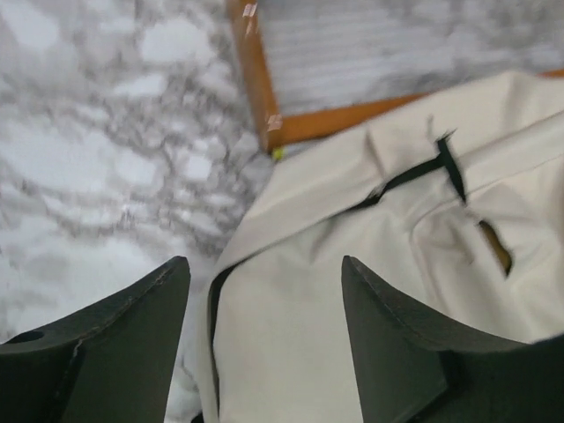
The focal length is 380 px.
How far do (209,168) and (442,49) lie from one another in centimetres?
23.5

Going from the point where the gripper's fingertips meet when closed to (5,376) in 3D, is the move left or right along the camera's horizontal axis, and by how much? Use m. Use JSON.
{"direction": "left", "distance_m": 0.029}

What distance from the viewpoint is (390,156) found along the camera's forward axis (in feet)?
0.90

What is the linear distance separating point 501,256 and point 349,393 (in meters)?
0.16

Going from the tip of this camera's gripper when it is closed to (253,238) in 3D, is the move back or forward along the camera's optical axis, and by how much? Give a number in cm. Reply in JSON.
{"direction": "forward", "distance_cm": 10.9}

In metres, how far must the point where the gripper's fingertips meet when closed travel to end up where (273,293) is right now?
0.14

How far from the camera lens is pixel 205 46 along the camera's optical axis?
0.30 m

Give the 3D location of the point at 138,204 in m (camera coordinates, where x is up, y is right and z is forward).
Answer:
(0.005, -0.106, 0.283)

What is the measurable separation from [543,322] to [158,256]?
26.4 centimetres

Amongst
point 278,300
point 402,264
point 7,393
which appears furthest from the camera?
point 278,300

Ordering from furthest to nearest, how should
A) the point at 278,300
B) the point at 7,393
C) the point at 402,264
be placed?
the point at 278,300 > the point at 402,264 > the point at 7,393

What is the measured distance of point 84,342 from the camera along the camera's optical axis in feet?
0.23

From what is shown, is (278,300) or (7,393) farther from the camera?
(278,300)

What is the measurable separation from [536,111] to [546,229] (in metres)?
0.09

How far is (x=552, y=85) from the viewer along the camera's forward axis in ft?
0.92

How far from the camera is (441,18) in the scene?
1.130ft

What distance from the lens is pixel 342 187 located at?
0.887 ft

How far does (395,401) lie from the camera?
0.08 metres

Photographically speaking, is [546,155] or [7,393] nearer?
[7,393]

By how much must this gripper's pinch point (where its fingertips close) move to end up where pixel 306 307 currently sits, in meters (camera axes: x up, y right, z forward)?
(-0.053, 0.025, 0.140)

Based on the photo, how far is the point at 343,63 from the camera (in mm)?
323

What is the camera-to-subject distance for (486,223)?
0.817ft

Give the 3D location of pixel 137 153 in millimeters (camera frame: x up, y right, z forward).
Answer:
(43, -108, 285)

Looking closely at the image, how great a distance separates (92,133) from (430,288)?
0.26 m

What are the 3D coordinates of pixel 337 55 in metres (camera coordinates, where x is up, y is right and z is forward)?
(0.132, 0.047, 0.322)

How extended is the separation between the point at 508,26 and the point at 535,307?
0.881ft
